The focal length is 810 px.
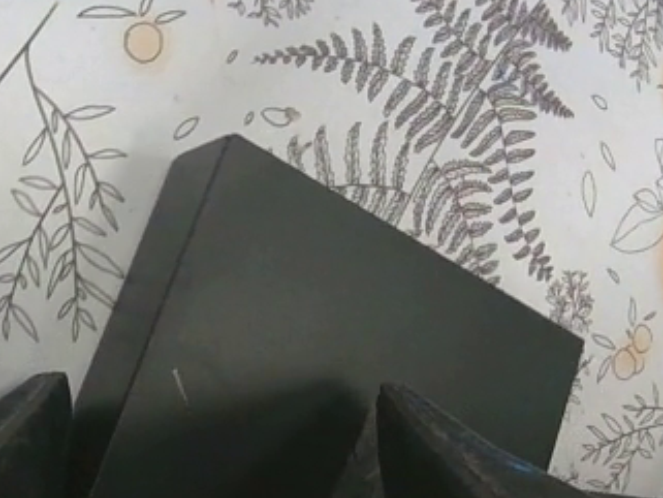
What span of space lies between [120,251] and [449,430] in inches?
2.99

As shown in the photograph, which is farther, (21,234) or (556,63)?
(556,63)

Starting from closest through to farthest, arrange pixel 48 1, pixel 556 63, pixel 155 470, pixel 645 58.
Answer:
pixel 155 470, pixel 48 1, pixel 556 63, pixel 645 58

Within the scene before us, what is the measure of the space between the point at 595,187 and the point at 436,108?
0.059 meters

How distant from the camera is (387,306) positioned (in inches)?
6.35

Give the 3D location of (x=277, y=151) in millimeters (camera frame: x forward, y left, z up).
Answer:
(180, 12, 21)

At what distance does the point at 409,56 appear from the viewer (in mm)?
202

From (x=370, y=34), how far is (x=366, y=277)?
6.7 centimetres

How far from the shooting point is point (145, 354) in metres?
0.132

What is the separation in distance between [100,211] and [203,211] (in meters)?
0.028

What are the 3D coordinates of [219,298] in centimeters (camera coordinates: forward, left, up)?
(14.0, 2.0, -0.9)

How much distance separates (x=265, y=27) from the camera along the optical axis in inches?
7.09

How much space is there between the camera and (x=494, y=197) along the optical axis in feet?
0.704

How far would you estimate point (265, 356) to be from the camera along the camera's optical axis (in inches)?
5.67

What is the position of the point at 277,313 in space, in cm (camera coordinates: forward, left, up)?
(14.6, 1.0, -1.2)

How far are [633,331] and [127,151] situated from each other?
15.7 centimetres

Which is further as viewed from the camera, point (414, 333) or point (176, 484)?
point (414, 333)

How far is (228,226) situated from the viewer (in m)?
0.143

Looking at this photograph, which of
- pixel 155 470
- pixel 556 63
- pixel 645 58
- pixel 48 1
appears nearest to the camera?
pixel 155 470

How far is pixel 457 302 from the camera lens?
0.173m

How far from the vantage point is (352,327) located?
156 millimetres

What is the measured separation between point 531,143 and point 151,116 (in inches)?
4.21

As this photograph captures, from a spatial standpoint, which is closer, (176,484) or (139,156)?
(176,484)
